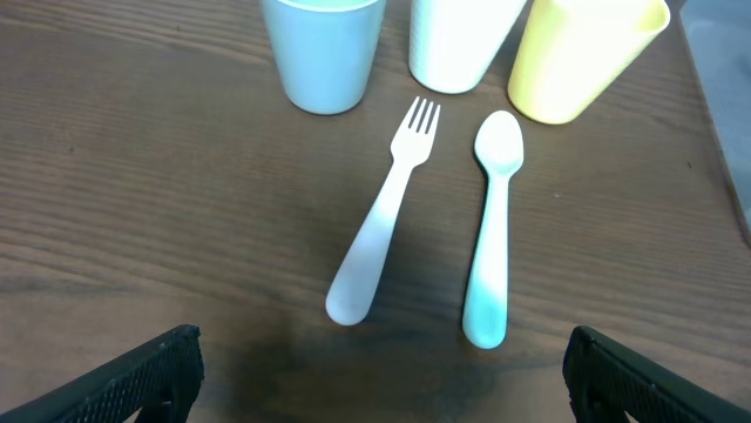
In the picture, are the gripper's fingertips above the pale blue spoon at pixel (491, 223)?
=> no
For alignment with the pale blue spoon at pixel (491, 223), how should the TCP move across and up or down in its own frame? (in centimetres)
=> 6.7 centimetres to the right, 3.2 centimetres down
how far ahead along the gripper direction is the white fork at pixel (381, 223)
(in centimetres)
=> 12.3 centimetres
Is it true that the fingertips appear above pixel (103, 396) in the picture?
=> yes
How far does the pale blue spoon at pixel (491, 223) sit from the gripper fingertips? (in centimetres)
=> 14.8 centimetres
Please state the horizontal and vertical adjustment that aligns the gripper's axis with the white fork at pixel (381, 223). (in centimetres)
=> 0.3 centimetres to the right, 3.0 centimetres down
